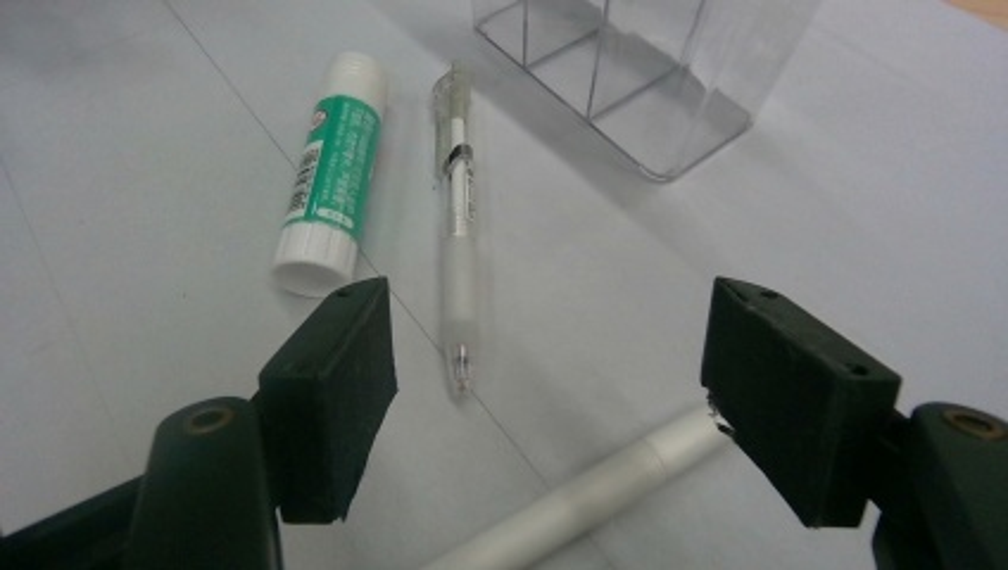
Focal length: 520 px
Q1. Which border of the image, left or right, is nearer to the glue stick at (324, 222)?
A1. Left

Q2. Ranked by vertical place in the image, with rank 1 nearest the top edge, which of the pen at (460, 331) or the glue stick at (324, 222) has the higher-numbered rank?
A2. The pen

Q3. Would the glue stick at (324, 222) have a bigger row number than the pen at (460, 331) in an image array where row 0 is the top?
A3. No

